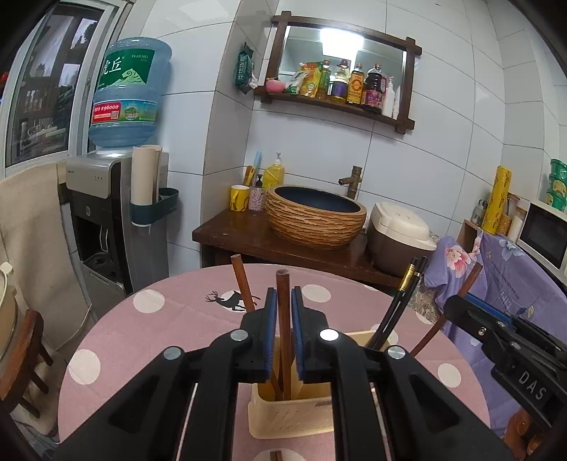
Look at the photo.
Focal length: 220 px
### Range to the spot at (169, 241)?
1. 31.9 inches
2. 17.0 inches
1. 31.9 inches

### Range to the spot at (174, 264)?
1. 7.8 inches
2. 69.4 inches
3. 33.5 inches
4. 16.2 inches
3. 33.5 inches

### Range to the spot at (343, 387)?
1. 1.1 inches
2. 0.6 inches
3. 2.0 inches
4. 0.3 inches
3. 2.0 inches

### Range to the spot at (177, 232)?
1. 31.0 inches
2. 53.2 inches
1. 31.0 inches

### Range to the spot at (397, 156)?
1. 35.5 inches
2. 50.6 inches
1. 35.5 inches

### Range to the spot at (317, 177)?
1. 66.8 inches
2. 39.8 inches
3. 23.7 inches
2. 39.8 inches

